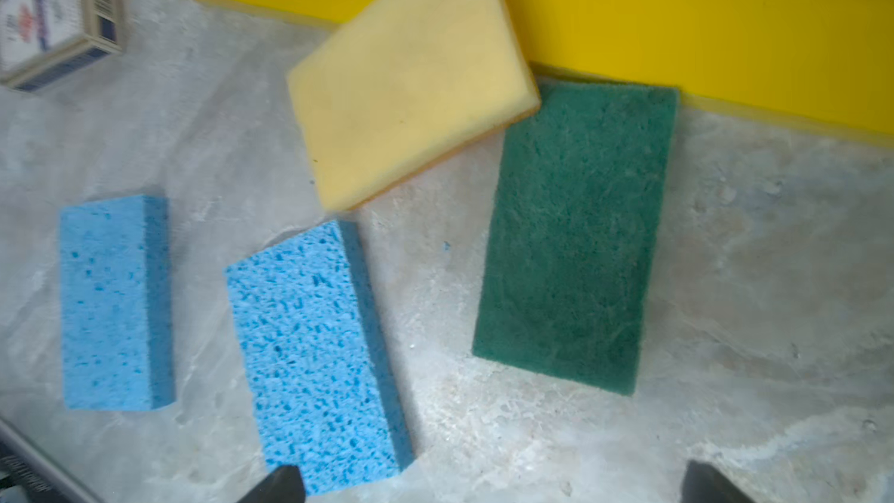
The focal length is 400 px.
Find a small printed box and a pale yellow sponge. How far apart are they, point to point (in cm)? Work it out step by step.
Small printed box: pixel (58, 21), depth: about 25.4 cm
Pale yellow sponge: pixel (411, 67), depth: about 17.3 cm
Offset across the image: about 24.9 cm
Depth offset = 25.4 - 17.3 = 8.1 cm
Total distance = sqrt(offset across the image^2 + depth offset^2) = sqrt(24.9^2 + 8.1^2) = 26.2 cm
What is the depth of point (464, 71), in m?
0.163
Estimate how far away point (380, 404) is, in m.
0.191
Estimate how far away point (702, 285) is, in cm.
17.0
